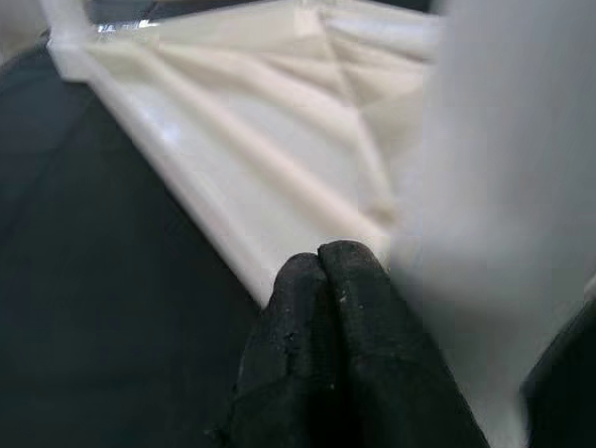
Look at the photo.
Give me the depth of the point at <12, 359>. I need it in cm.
That's 19.5 cm.
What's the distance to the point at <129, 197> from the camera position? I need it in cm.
Roughly 28.7 cm from the viewpoint.
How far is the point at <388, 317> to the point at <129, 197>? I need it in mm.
About 261 mm.
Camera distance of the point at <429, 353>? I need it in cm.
That's 6.0 cm.
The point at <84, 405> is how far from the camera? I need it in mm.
179 mm from the camera.
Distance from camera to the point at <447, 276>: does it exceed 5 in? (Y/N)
N.
